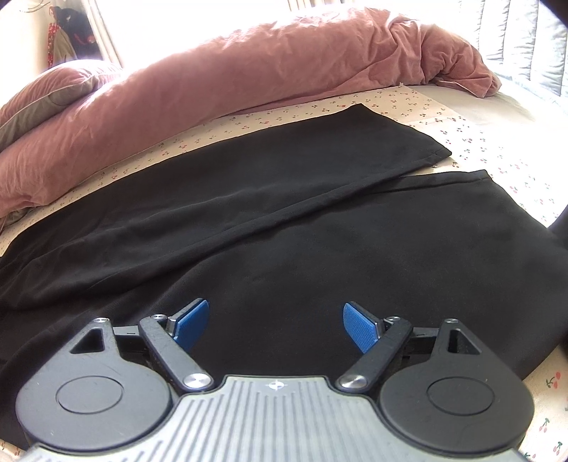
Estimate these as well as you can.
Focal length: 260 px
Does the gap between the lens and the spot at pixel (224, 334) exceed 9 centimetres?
Yes.
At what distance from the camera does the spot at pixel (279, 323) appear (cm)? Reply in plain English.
The depth is 17.6 centimetres.
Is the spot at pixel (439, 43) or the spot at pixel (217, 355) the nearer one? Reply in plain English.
Looks like the spot at pixel (217, 355).
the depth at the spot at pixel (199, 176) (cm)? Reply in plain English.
Approximately 33.9 centimetres.
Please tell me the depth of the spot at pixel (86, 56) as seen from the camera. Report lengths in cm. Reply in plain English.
135.5 centimetres, roughly.
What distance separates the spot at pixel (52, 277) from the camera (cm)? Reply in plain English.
Looks like 24.3 centimetres.
